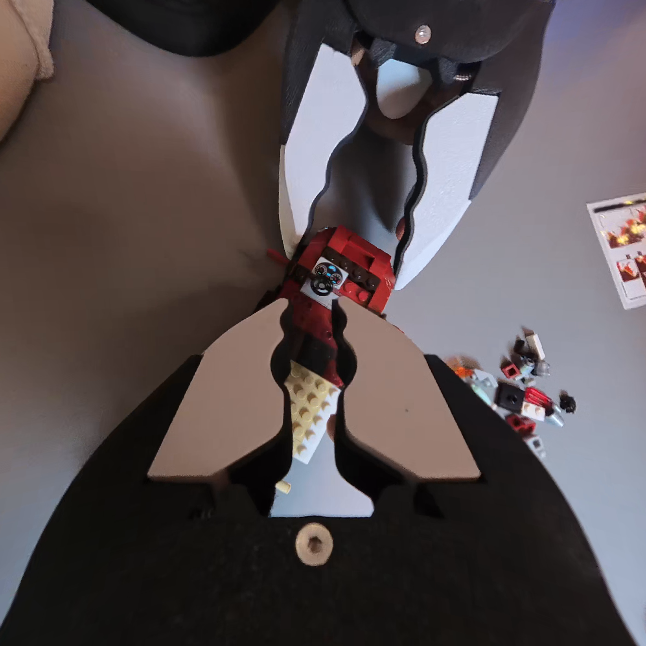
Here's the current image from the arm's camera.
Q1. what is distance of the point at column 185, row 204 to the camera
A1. 183 mm

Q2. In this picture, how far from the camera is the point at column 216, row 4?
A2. 187 mm

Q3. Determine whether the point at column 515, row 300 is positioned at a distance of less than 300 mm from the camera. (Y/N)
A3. Y

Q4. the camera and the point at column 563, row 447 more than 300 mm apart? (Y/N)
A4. N

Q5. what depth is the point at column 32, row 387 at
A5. 154 mm

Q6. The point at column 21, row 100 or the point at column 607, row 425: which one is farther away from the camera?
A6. the point at column 607, row 425

